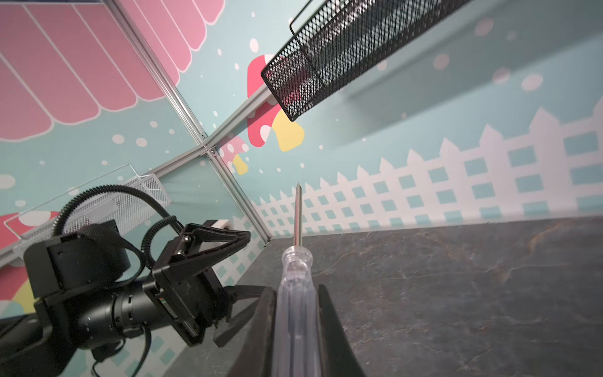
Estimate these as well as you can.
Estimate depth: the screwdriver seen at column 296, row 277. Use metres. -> 0.090 metres
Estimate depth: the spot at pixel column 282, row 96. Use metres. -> 0.330 metres
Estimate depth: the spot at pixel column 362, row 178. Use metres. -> 0.530 metres
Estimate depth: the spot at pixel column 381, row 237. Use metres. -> 0.501 metres
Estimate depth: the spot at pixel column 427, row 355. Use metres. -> 0.275 metres
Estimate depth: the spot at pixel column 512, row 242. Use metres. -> 0.332 metres
